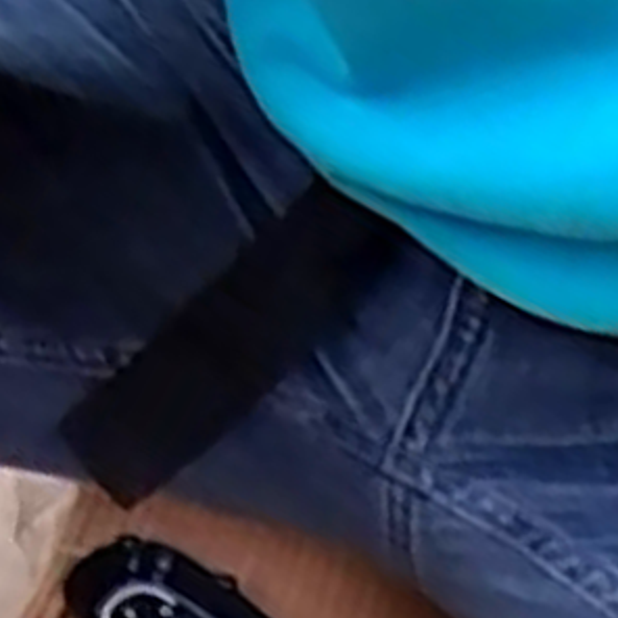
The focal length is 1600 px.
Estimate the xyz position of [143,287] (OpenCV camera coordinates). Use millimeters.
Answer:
(-45, -6, 438)

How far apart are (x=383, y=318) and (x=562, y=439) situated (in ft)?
0.17

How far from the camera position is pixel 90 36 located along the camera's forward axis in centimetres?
45.5

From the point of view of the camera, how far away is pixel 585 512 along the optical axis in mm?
396

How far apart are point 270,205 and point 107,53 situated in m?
0.07

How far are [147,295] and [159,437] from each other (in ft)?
0.13

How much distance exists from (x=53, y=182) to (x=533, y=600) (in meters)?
0.17

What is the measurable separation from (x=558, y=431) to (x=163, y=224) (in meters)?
0.12

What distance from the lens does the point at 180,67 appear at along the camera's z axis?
44.7 centimetres

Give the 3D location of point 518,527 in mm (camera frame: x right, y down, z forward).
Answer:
(52, 55, 407)

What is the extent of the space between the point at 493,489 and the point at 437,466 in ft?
0.05

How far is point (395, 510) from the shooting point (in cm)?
43.4

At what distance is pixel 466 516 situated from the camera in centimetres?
41.7

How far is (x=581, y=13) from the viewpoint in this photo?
0.27 metres

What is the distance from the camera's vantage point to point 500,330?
0.38 meters

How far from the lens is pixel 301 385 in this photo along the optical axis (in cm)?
42.6

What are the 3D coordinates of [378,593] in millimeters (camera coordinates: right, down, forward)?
(24, 99, 559)

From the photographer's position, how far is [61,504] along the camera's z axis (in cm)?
60.2
